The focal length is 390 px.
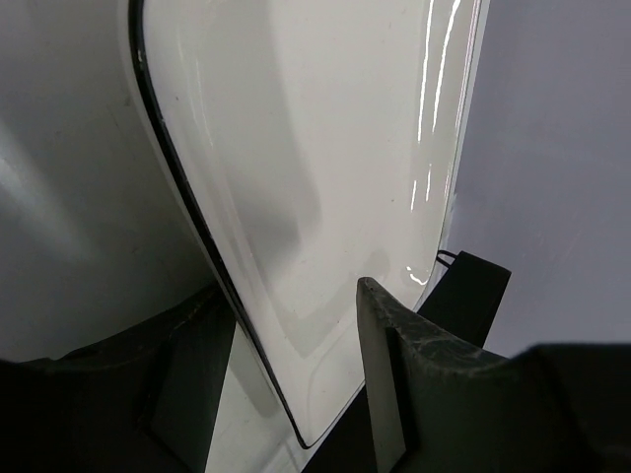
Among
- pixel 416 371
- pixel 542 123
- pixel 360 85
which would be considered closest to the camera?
pixel 416 371

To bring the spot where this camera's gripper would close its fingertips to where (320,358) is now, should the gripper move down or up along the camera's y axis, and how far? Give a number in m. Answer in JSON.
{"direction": "down", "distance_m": 0.063}

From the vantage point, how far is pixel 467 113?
0.335 meters

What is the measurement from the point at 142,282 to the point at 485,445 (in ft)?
0.342

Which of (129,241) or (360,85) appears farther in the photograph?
(360,85)

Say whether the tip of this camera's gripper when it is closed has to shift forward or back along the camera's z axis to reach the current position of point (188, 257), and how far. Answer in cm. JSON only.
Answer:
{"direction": "back", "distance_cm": 1.9}

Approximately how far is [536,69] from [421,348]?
0.300 metres

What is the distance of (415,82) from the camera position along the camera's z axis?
21.1 cm

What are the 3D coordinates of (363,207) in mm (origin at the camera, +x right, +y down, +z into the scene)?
(32, -19, 222)

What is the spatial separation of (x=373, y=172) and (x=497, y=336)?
422 millimetres

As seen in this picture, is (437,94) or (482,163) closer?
(437,94)

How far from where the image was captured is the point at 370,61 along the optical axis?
0.557 feet

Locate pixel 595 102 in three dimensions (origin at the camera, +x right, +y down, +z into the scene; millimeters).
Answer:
(211, -101, 280)

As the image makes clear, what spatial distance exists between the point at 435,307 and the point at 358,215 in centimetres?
16.5

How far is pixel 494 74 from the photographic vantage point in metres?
0.309

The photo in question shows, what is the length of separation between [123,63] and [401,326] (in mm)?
90

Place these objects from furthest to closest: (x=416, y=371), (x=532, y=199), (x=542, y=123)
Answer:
(x=532, y=199) → (x=542, y=123) → (x=416, y=371)

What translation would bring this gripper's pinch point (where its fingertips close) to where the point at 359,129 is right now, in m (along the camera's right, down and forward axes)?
(0.030, -0.070, 0.036)

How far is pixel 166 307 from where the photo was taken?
0.430 ft

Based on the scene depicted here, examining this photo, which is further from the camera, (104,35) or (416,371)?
(104,35)

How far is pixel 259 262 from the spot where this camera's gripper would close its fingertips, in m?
0.023

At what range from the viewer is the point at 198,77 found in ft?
0.348

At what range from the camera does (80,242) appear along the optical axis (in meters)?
0.099

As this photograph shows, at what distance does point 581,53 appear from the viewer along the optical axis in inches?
10.45

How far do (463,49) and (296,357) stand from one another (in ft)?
0.724

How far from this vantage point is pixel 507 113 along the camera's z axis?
326 millimetres

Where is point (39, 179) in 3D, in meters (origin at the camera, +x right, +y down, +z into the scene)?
(-0.060, -0.014, 0.086)
